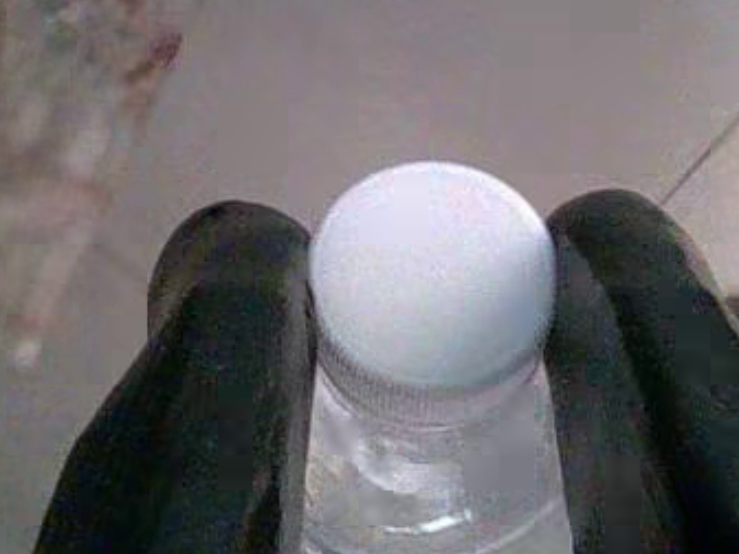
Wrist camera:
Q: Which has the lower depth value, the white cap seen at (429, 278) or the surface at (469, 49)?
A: The white cap seen at (429, 278)
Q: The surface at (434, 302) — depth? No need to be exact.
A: 9 cm
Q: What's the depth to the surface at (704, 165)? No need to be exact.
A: 61 cm
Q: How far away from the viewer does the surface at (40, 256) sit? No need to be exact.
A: 68 cm
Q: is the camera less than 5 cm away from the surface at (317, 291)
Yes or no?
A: No
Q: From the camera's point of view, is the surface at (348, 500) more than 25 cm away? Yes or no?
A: No
